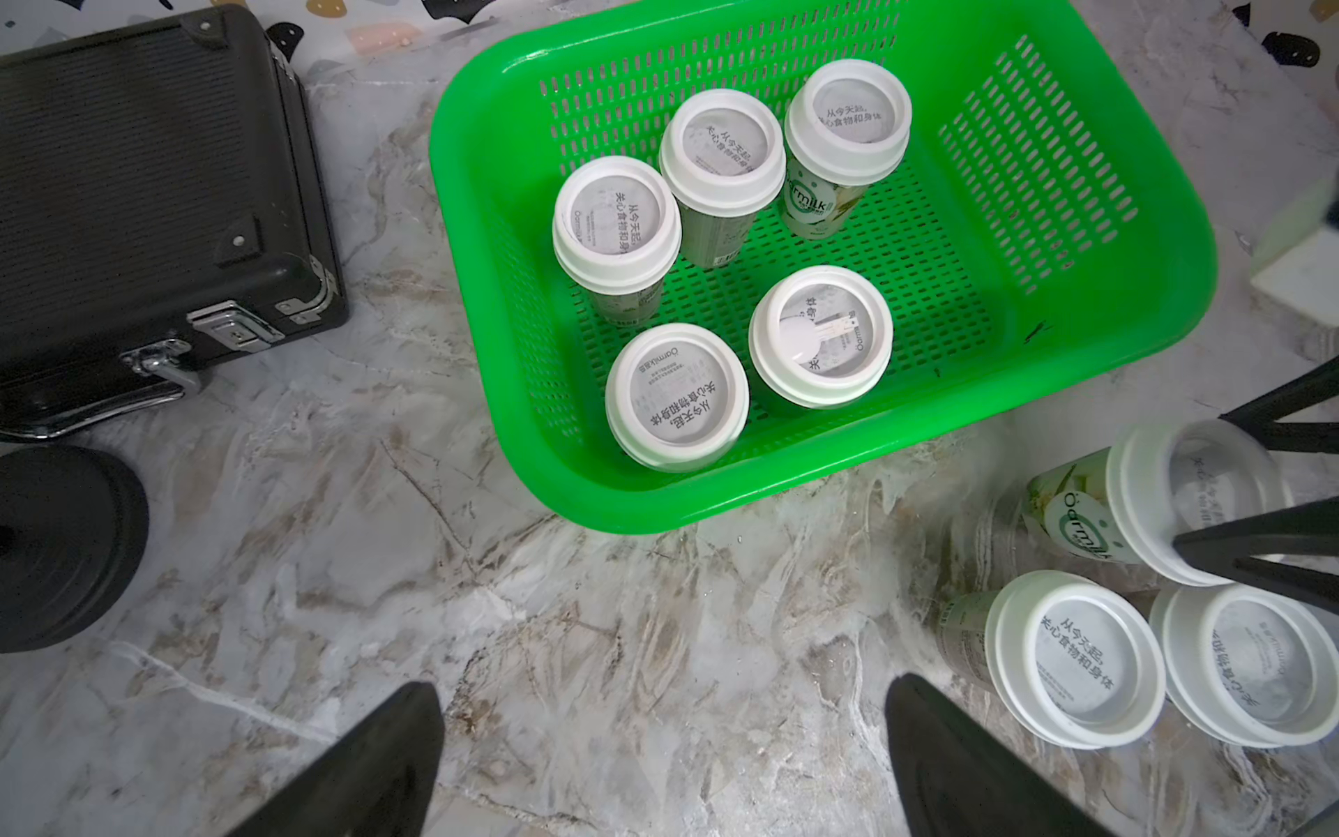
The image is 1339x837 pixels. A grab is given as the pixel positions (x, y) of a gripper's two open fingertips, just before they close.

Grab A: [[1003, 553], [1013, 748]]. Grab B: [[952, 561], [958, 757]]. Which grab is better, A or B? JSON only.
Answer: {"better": "A", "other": "slips"}

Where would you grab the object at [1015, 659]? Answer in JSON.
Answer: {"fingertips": [[997, 557], [1043, 751]]}

